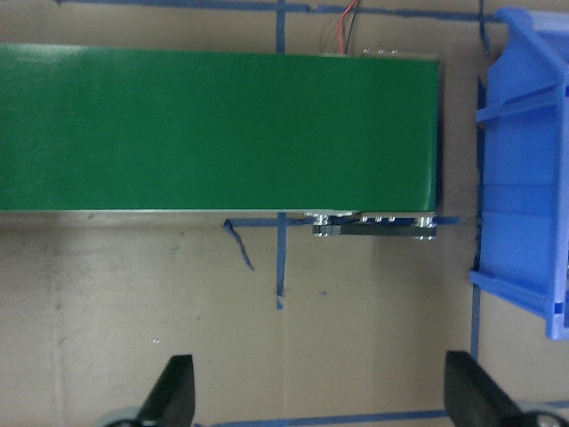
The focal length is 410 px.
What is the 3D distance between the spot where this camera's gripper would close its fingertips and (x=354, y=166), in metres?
0.261

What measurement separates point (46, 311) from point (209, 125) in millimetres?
287

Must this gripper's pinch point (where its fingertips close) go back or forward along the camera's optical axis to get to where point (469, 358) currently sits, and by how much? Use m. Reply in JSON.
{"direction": "back", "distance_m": 0.023}

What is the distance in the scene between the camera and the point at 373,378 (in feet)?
1.625

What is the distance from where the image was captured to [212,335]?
1.568 ft

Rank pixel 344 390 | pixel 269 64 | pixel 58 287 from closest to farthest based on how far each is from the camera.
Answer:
pixel 269 64, pixel 58 287, pixel 344 390

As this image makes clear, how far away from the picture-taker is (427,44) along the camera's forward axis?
45.3 cm

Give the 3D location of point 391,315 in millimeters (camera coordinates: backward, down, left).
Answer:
(-488, 120, -124)

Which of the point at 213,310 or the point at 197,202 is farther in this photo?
the point at 213,310

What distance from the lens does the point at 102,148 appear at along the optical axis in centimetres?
37.9

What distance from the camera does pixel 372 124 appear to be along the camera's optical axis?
15.40 inches

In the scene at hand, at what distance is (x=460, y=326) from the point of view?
0.495 m

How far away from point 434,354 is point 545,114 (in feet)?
0.963

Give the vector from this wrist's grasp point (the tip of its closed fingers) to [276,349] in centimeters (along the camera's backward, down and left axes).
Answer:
(-32.4, 10.1, 2.4)

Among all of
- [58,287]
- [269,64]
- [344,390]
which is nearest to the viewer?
[269,64]

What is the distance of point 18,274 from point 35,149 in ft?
0.538

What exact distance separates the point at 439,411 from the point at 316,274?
0.232 m

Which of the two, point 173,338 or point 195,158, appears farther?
point 173,338

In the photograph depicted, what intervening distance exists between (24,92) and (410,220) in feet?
1.287

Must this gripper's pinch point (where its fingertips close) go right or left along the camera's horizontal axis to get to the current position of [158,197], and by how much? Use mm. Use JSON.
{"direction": "left", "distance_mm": 131}

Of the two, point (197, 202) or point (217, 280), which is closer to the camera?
point (197, 202)

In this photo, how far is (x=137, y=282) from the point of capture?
1.528 feet

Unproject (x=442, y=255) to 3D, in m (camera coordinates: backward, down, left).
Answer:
(-0.483, 0.049, -0.182)

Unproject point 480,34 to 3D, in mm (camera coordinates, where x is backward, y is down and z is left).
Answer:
(-455, -198, -214)

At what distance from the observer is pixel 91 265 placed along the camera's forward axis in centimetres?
46.0

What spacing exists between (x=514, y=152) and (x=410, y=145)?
0.110m

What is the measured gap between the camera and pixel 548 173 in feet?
1.192
